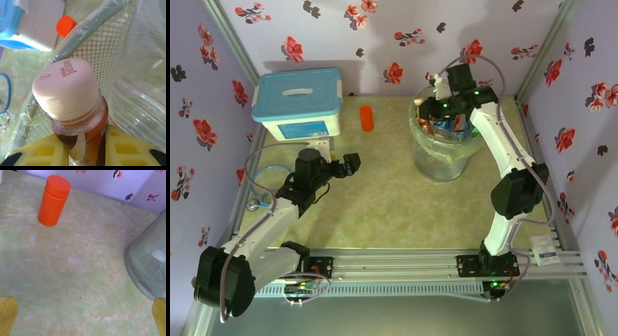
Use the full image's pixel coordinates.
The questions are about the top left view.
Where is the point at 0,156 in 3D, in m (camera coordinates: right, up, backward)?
(-0.322, -0.285, -0.517)

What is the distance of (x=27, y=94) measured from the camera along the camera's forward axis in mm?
502

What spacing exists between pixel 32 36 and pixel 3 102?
34.4 cm

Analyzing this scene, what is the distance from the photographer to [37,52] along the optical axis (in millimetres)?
514

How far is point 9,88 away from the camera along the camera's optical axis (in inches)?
21.88

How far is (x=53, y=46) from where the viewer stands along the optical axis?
18.28 inches

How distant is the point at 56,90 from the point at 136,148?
0.160ft

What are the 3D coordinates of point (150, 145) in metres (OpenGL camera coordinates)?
(0.034, -0.031, -0.067)

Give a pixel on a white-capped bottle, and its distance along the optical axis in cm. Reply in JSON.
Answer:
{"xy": [69, 93], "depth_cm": 6.1}

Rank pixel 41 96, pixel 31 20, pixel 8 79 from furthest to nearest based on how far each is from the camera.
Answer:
pixel 8 79 > pixel 31 20 > pixel 41 96

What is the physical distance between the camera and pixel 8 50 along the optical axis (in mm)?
610

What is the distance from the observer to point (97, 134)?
0.07 meters

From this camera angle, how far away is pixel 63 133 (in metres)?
0.07

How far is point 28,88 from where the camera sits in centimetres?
50.4

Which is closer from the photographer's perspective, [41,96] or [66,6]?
[41,96]

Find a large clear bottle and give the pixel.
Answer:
(151,90)

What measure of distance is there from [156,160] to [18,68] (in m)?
0.59

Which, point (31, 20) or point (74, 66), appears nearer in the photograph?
point (74, 66)
